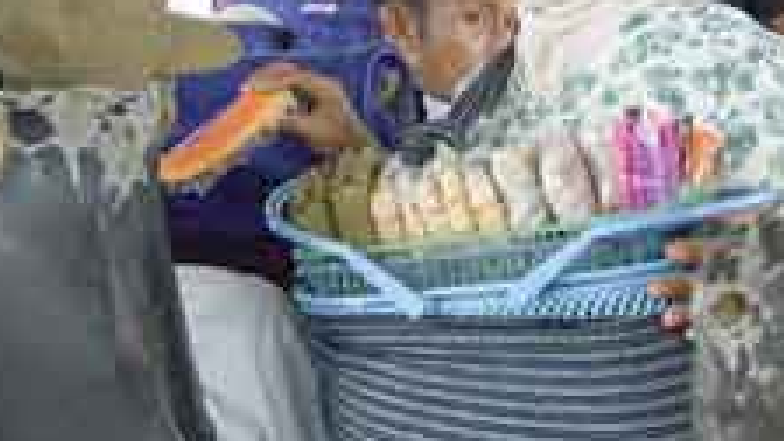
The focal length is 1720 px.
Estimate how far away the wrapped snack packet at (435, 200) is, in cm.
107.8
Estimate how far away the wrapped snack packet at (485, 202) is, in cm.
105.4
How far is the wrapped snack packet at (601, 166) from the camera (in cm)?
104.1
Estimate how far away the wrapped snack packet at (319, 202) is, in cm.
115.8
